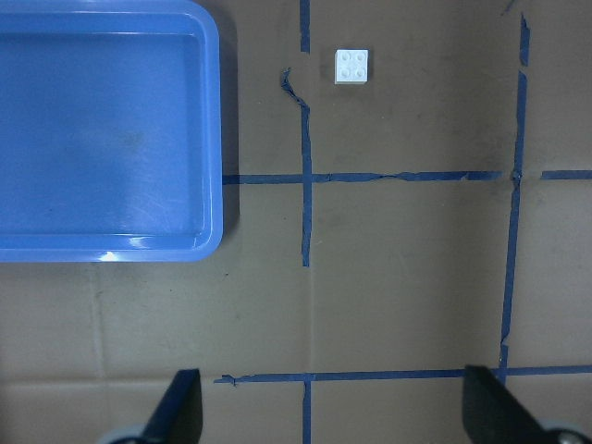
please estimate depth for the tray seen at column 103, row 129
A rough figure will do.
47 cm
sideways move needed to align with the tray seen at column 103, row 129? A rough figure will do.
left by 22 cm
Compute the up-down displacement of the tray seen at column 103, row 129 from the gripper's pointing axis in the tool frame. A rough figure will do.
up by 12 cm
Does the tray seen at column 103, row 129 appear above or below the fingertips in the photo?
above
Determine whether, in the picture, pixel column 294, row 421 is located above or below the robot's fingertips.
below
